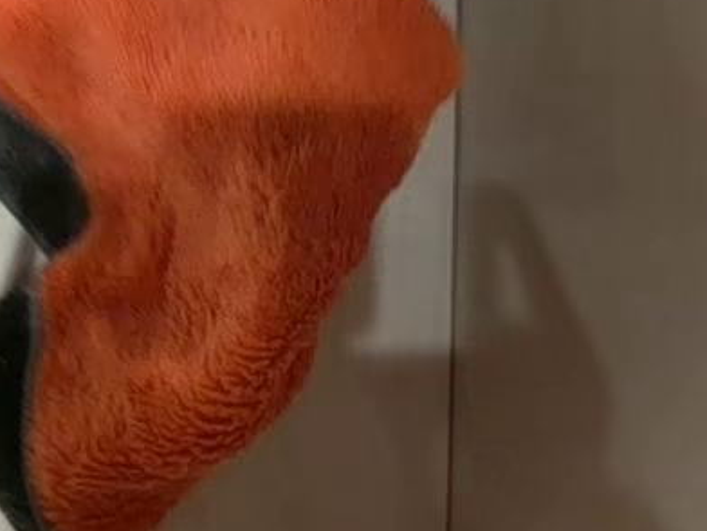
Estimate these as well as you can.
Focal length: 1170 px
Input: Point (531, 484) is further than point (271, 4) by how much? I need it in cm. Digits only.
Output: 8
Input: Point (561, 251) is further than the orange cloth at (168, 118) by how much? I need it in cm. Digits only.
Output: 6
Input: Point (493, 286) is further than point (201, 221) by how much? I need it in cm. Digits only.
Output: 9
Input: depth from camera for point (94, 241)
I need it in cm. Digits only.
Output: 23
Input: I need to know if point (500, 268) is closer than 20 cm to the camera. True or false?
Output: false
